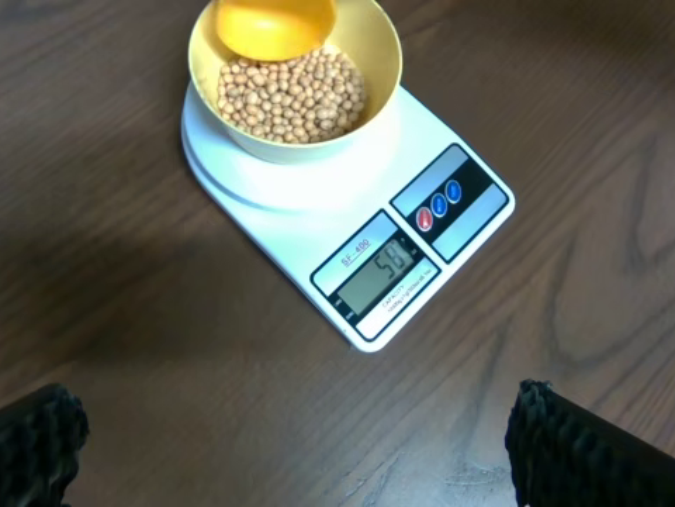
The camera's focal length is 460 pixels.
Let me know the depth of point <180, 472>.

25.4cm.

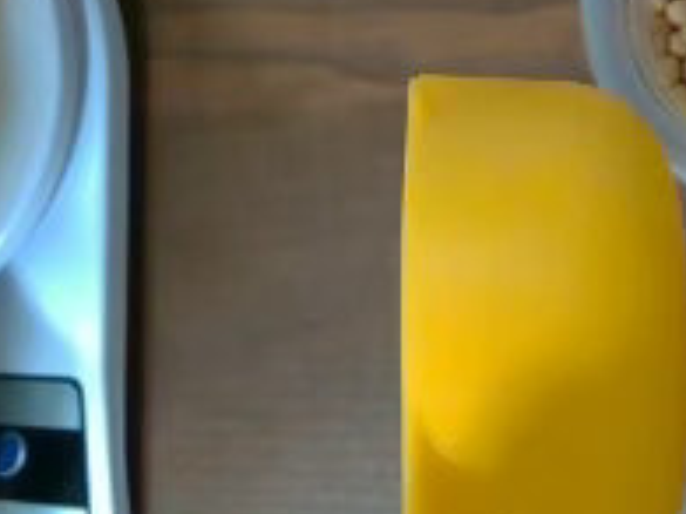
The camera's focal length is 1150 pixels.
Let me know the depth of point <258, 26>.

33.7cm.

